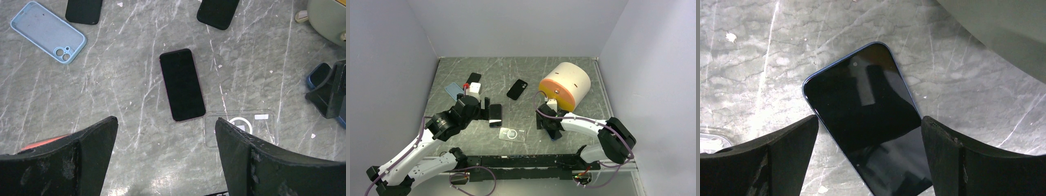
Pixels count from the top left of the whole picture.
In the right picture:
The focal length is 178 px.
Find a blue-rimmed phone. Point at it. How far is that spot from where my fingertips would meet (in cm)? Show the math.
Where the fingertips would meet: at (869, 119), depth ≈ 14.9 cm
Blue-rimmed phone: at (867, 114), depth ≈ 15.4 cm
Ahead = object depth - fingertip depth = 15.4 - 14.9 = 0.5 cm
Right of the fingertips ≈ -0.2 cm
Down from the fingertips ≈ -0.4 cm
Distance = √(ahead² + right² + down²) = √(0.5² + (-0.2)² + (-0.4)²) = 0.7 cm
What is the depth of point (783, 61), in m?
0.140
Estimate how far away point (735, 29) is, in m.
0.131
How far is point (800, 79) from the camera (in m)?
0.145
